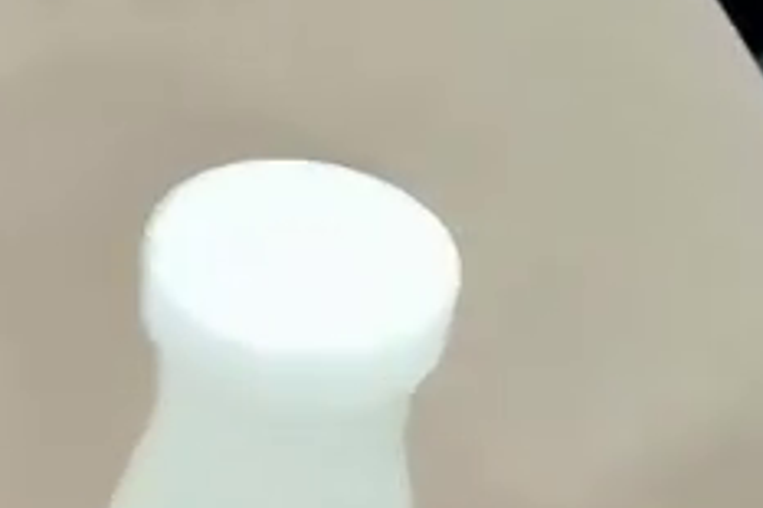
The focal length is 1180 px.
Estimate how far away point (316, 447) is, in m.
0.183
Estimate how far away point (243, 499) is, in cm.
19.0
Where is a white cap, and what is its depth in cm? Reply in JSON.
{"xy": [302, 270], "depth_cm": 18.4}
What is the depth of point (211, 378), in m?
0.178
